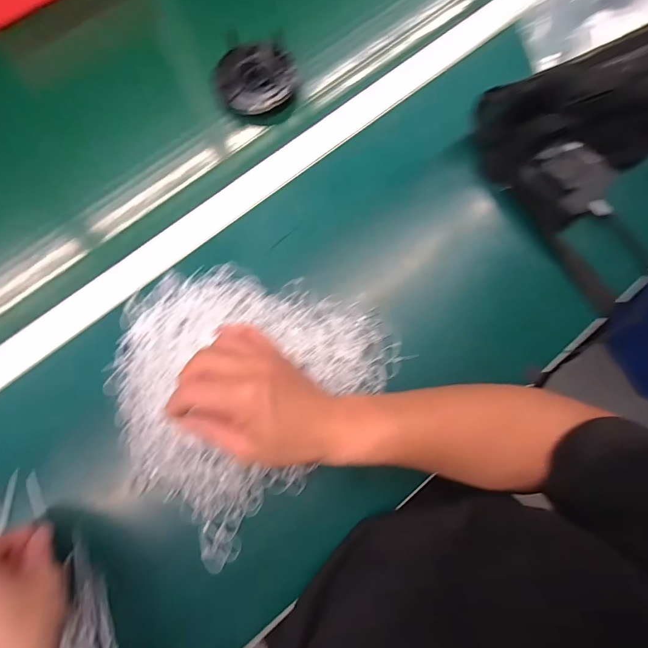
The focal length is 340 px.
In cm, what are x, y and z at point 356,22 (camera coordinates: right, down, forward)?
(8.3, -77.8, 88.6)

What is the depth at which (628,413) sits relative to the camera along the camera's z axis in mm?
1102

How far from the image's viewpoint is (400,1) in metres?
0.82

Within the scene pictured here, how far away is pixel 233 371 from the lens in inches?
9.71

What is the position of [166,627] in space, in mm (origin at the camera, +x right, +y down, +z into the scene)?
(-157, 300, 340)

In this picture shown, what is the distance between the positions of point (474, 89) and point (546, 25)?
4.41 inches

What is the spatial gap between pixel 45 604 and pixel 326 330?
304mm

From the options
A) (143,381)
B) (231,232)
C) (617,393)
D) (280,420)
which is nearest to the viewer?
(280,420)

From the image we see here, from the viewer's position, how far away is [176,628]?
0.34 m

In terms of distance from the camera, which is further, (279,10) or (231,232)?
(279,10)

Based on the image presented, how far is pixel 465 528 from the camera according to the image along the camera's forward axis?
27.5 centimetres

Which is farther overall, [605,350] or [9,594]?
[605,350]

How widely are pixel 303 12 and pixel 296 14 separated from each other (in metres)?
0.02

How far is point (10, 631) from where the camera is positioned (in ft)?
0.76

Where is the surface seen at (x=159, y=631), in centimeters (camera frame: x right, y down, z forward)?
(-16.1, 29.9, 33.4)

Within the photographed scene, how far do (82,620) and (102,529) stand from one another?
7.3cm

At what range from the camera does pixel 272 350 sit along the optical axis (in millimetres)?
274

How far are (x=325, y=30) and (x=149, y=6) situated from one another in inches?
17.41

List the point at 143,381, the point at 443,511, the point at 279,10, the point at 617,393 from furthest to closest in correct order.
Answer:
the point at 617,393
the point at 279,10
the point at 143,381
the point at 443,511

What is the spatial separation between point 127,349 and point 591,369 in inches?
53.13

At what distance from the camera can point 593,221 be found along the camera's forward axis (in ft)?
1.26

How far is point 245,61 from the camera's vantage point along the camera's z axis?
424 mm

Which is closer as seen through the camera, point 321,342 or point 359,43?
point 321,342
